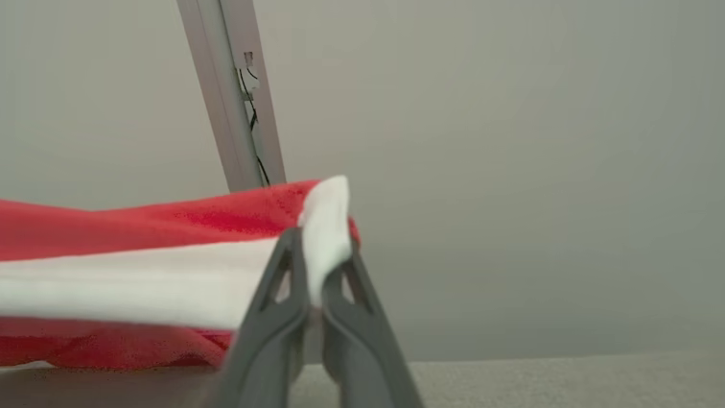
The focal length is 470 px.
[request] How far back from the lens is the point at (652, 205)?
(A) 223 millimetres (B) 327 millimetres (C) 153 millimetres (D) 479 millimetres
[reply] D
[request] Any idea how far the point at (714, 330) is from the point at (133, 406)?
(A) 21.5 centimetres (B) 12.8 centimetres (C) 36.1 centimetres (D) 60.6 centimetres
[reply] D
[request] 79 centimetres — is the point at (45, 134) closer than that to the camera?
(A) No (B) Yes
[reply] B
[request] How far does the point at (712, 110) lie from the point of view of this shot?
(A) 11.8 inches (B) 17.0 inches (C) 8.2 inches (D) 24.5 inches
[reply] B
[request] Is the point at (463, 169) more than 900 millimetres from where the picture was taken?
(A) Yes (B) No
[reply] B
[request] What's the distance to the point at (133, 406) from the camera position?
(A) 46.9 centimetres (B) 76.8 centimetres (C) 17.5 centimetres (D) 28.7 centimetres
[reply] D
